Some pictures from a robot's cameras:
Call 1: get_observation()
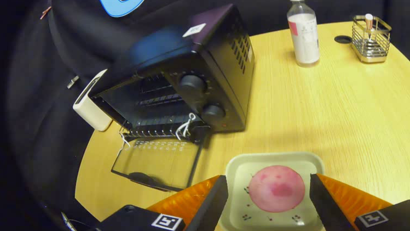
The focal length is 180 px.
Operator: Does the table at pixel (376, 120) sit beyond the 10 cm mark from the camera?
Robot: yes
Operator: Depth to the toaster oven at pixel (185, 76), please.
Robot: 23.3 cm
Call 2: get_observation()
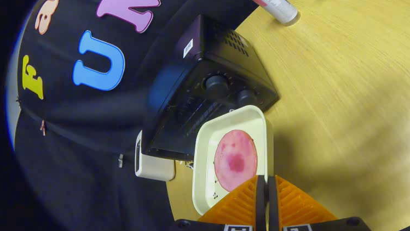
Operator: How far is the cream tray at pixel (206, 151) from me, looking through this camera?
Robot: 24.9 cm
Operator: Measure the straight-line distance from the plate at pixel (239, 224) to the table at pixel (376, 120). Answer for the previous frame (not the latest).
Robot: 28.9 cm
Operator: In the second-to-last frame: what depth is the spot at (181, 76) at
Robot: 23.7 cm
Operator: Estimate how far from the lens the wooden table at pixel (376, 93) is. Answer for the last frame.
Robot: 16.3 cm
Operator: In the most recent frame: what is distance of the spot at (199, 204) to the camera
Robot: 20.7 cm
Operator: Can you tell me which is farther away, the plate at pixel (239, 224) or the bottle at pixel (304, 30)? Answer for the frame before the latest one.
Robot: the bottle
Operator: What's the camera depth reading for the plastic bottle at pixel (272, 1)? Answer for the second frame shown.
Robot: 30.1 cm
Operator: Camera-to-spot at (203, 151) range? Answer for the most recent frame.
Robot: 24.8 cm
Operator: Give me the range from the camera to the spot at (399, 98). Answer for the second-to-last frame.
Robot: 17.4 cm
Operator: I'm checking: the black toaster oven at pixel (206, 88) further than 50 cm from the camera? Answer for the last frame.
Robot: no
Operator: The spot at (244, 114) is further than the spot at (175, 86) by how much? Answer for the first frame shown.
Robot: 5.1 cm
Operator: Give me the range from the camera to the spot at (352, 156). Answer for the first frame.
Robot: 18.6 cm
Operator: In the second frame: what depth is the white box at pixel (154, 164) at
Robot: 66.5 cm
